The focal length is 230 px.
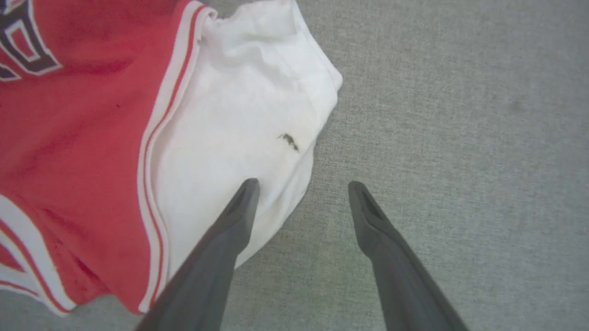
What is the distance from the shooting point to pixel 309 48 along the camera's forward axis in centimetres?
12.3

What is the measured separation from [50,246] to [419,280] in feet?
0.58

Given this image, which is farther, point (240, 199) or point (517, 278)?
point (517, 278)

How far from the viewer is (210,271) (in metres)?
0.07

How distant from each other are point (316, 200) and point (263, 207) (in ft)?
0.09

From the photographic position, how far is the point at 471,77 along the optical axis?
127mm

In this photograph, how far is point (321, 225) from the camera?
0.12 metres

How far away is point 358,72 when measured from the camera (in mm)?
125

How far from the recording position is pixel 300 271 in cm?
11.6

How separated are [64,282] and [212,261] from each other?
116mm

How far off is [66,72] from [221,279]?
0.490 feet

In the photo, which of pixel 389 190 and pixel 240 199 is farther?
pixel 389 190

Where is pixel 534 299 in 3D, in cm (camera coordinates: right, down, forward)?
(13.1, 7.4, 11.8)

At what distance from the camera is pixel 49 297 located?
0.374ft

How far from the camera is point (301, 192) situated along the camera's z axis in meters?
0.12

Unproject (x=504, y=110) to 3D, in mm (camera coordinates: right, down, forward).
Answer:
(119, -31, 126)

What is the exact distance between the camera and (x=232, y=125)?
121 mm

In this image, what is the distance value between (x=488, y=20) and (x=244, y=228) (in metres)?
0.18

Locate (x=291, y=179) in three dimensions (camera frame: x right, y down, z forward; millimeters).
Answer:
(-2, 7, 118)

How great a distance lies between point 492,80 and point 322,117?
0.10 meters
